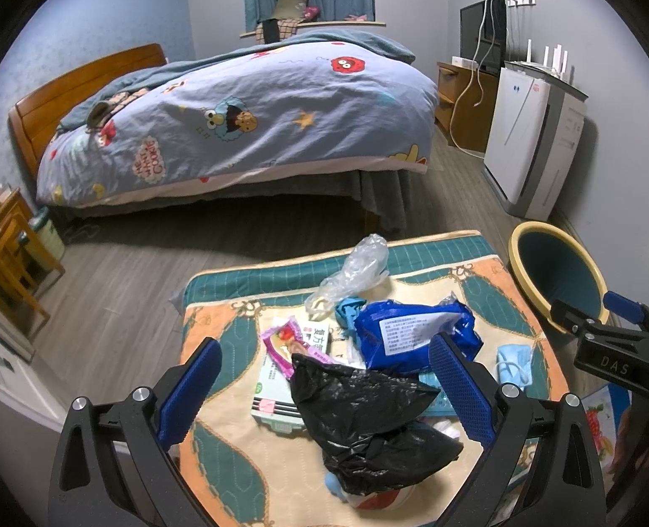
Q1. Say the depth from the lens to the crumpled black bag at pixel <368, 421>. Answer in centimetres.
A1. ~15.6 centimetres

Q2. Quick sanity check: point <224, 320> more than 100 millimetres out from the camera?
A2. Yep

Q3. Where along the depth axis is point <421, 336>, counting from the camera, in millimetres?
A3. ~241 millimetres

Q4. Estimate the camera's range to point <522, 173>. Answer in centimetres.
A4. ~70.6 centimetres

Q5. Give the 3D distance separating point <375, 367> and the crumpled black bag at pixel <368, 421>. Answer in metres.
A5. ~0.081 metres

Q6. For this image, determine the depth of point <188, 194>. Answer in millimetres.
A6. ~680 millimetres

